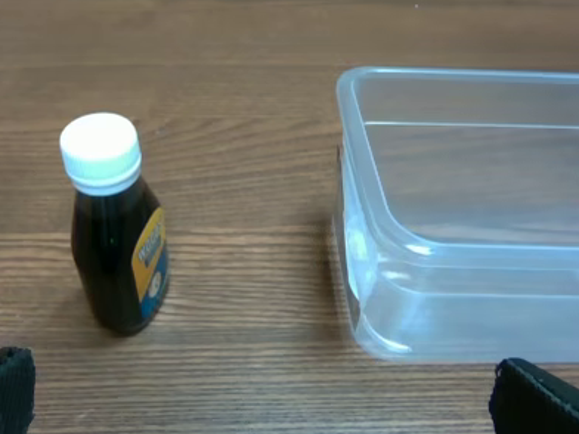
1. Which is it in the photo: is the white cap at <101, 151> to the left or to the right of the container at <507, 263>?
left
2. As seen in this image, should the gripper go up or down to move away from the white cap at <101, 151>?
down
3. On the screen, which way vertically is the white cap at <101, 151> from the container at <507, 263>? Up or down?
up
